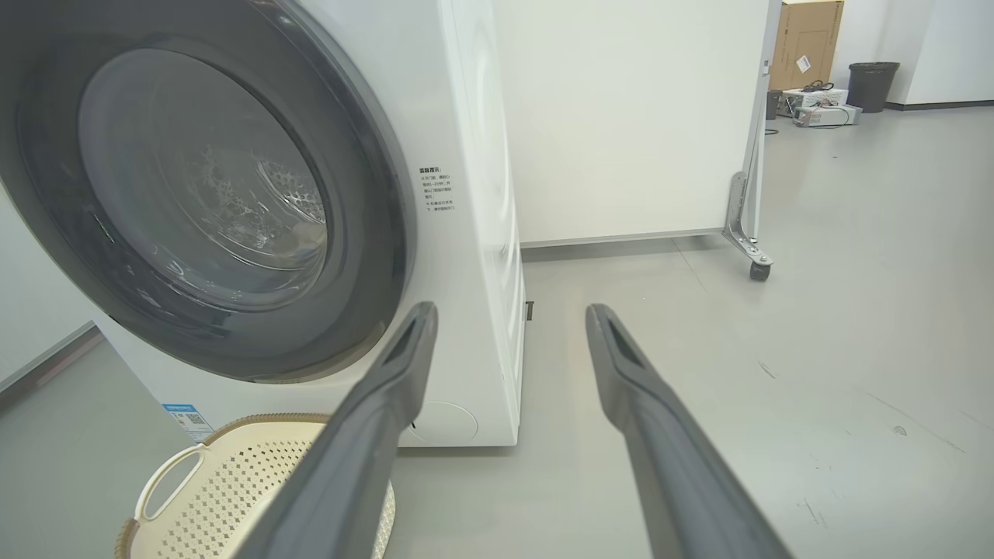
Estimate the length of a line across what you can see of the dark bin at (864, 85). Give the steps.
Real span ≈ 23.8 cm
Endpoints: (849, 85), (889, 87)
Span in the image = √((889 - 849)² + (87 - 85)²) = 40 px
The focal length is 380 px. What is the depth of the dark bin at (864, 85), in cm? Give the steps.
Depth = focal length · real span / span in the image = 380 · 23.8 / 40 = 226.1 cm
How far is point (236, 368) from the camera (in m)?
0.45
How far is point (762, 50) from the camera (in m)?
0.79
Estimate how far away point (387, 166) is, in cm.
31.7
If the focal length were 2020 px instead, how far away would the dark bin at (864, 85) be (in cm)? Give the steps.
Depth = focal length · real span / span in the image = 2020 · 23.8 / 40 = 1201.9 cm
